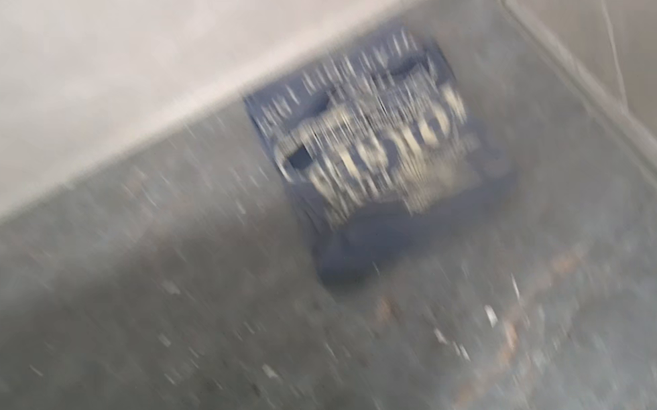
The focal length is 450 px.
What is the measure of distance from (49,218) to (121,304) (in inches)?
7.01

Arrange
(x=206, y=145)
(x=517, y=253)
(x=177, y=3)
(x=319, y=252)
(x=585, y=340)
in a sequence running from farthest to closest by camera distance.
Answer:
(x=206, y=145) > (x=177, y=3) > (x=319, y=252) > (x=517, y=253) > (x=585, y=340)

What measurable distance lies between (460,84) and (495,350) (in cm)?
27.8

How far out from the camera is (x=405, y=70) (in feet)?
1.735

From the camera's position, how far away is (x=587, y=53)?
1.535 feet

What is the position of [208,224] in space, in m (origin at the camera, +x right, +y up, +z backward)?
(-0.132, -0.022, -0.519)

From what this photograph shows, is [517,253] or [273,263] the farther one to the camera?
[273,263]

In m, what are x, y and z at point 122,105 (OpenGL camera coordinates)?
(-0.255, 0.115, -0.591)

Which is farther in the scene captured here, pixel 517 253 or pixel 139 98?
pixel 139 98

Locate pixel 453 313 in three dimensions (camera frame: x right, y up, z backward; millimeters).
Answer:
(112, -91, -392)

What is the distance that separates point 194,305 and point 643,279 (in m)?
0.422

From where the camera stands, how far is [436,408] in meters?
0.363

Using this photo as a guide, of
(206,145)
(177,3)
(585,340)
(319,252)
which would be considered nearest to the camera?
(585,340)

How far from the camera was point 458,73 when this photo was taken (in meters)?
0.510

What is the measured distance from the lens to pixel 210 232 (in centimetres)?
51.4

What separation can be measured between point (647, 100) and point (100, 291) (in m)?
0.602

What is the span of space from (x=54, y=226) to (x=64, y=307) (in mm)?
114

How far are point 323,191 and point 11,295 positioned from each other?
391 millimetres

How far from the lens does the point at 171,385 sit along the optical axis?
1.459 feet

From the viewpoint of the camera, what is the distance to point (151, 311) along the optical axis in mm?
490

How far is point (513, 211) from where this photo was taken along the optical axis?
16.42 inches

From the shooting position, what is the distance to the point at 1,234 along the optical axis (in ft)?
2.012

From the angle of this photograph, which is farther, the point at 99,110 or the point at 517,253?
the point at 99,110
